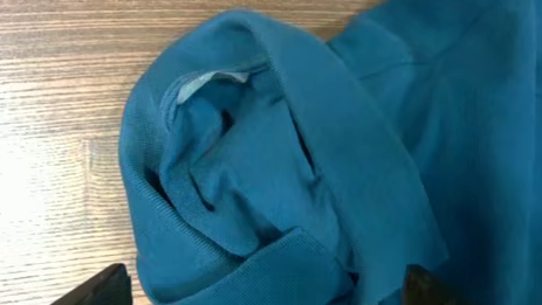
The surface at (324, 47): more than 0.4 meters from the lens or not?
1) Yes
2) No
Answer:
2) No
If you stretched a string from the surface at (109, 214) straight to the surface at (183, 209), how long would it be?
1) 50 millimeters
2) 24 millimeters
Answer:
1) 50 millimeters
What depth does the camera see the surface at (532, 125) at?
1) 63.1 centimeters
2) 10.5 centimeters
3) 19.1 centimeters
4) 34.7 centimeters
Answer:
3) 19.1 centimeters
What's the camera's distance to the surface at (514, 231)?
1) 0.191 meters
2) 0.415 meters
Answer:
1) 0.191 meters
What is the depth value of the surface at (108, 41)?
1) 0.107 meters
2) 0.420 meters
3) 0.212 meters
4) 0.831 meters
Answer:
3) 0.212 meters
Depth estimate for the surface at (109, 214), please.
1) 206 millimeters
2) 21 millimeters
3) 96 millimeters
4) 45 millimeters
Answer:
1) 206 millimeters
